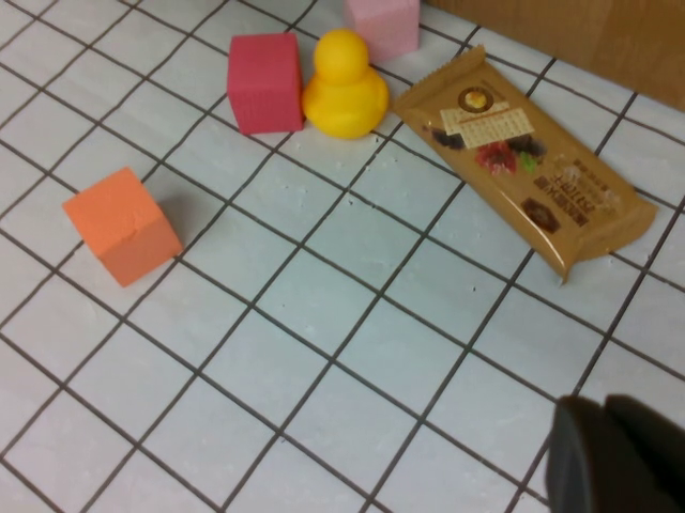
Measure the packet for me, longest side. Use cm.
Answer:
13.2
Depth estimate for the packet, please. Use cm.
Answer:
31.1
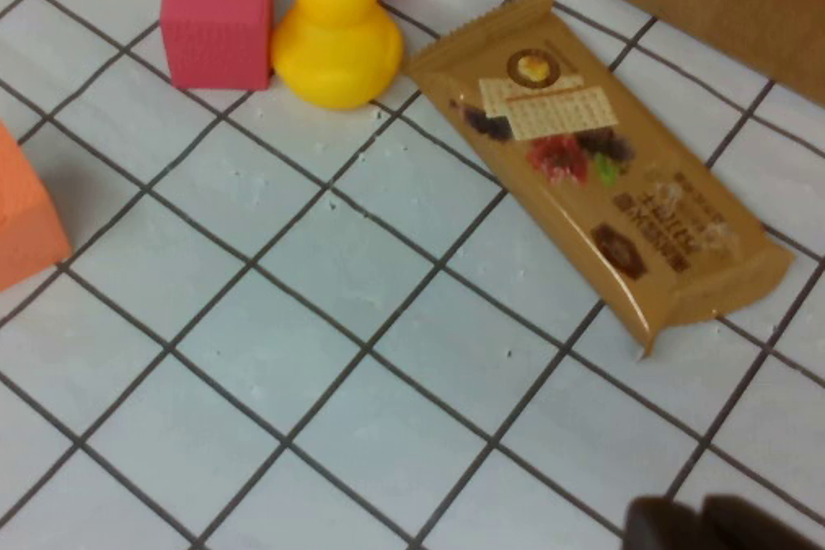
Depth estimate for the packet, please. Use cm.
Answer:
31.1
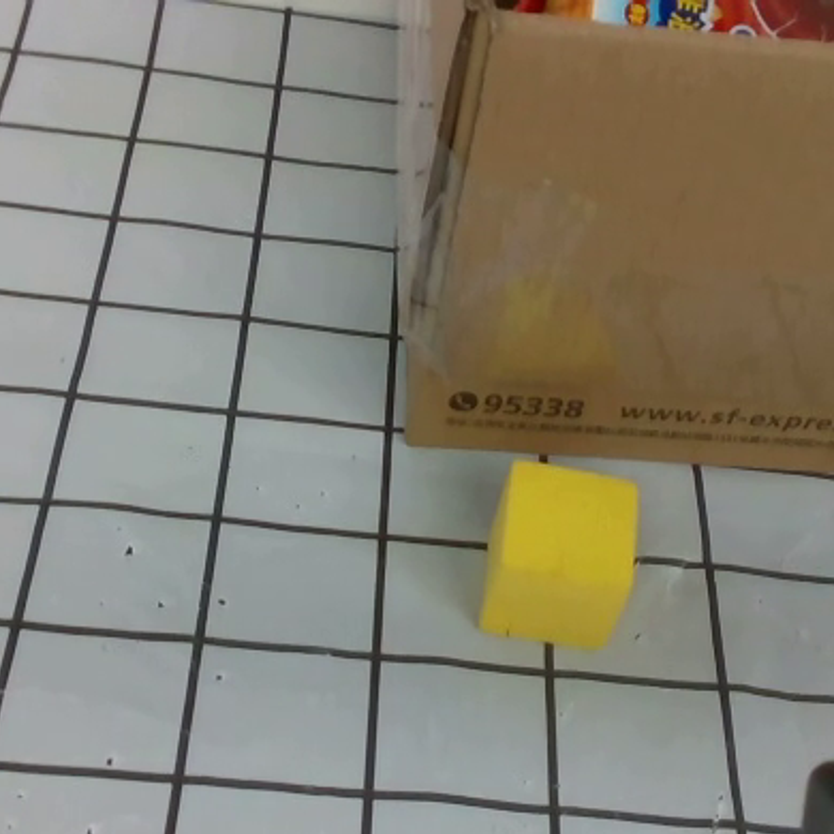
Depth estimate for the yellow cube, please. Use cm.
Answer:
34.2
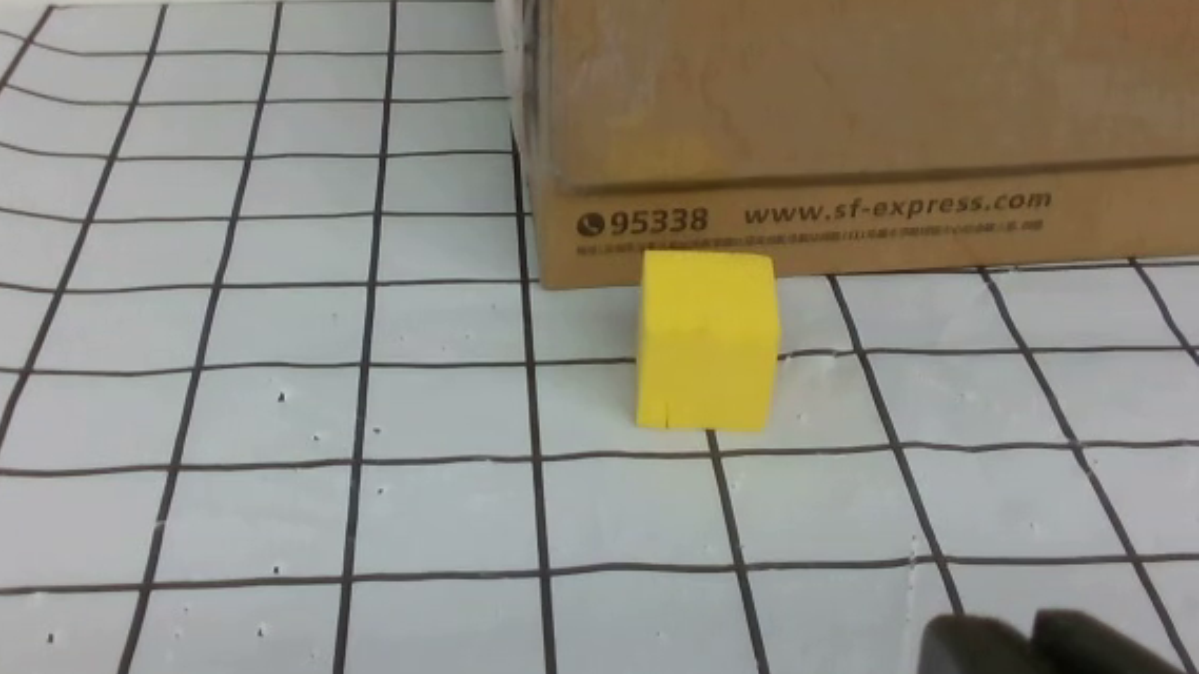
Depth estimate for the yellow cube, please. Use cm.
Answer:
33.5
